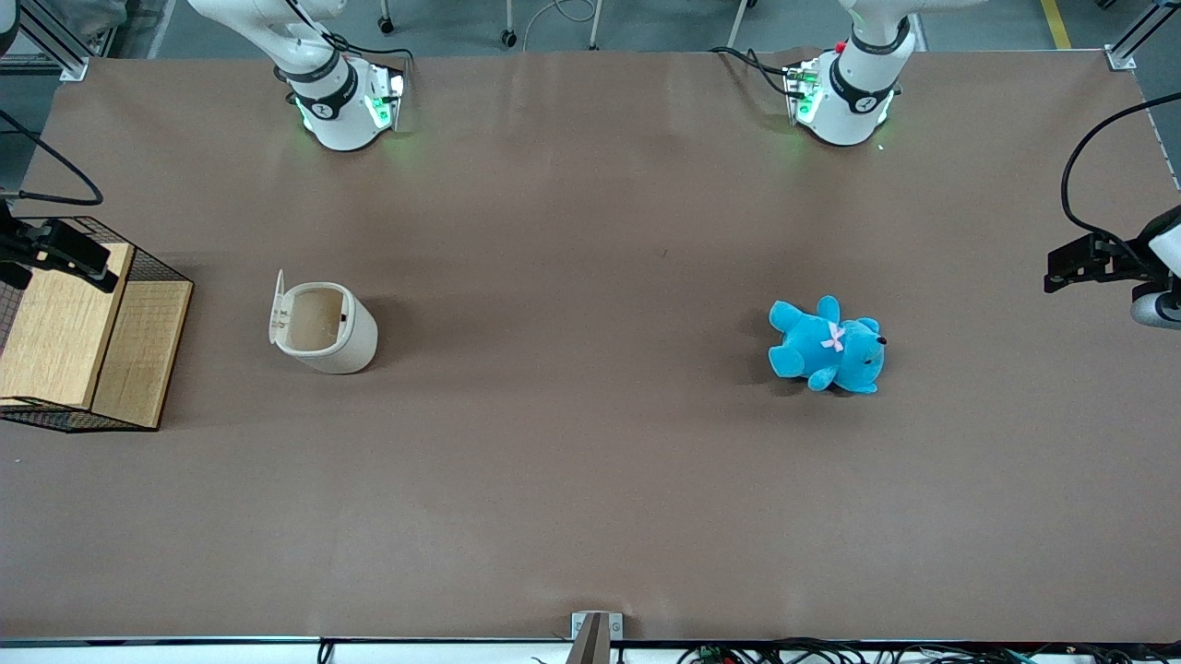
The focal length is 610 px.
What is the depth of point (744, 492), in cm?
103.0
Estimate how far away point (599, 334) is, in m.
1.14
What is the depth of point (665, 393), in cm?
109.4
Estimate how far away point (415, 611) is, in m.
0.98
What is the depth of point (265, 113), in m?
1.34
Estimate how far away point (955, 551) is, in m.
0.99
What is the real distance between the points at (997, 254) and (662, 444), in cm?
76.4
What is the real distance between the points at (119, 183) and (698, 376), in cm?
125.6
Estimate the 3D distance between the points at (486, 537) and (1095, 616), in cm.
97.0
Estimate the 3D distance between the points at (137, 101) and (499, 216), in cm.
87.2
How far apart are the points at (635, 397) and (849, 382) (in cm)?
36.9
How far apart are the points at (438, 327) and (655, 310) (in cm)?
41.2
